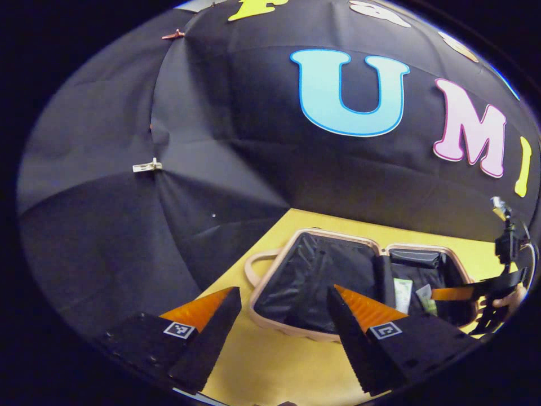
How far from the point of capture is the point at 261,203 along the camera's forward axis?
0.693 meters

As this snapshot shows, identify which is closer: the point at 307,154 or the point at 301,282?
the point at 301,282

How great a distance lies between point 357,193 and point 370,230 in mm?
159

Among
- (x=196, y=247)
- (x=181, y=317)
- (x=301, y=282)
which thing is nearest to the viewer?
(x=181, y=317)

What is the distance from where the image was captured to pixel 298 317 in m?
0.250

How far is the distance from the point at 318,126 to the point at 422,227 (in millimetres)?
547

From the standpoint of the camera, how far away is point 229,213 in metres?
0.677

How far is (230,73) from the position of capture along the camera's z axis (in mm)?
424

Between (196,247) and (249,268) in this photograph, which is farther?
(196,247)

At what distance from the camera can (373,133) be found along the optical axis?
0.388 meters

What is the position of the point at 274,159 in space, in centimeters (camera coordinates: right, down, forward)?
(1.3, -16.3, 58.3)

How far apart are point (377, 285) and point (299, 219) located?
395mm

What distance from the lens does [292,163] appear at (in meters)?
0.563

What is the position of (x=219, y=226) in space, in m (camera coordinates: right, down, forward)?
(-0.199, 0.102, 0.674)

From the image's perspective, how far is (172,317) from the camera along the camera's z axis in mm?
83

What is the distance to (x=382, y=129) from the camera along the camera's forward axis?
371mm

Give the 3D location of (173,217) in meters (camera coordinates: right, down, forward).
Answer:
(-0.338, 0.055, 0.563)

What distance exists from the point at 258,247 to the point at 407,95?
2.115 feet

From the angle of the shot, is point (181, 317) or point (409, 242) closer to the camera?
point (181, 317)

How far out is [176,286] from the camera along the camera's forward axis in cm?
53.0

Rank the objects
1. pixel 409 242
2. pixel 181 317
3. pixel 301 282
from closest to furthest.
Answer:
1. pixel 181 317
2. pixel 301 282
3. pixel 409 242

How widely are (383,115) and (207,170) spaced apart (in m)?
0.576

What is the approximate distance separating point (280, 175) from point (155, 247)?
20.27 inches
